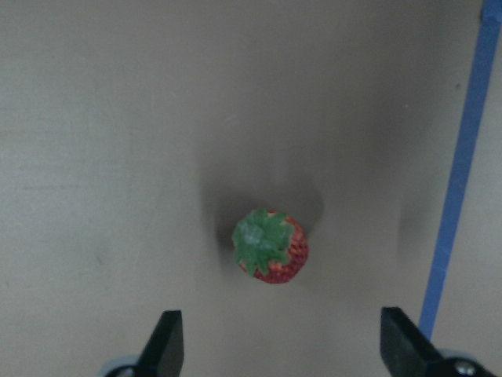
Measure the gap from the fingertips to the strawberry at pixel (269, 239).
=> Around 3.9 cm
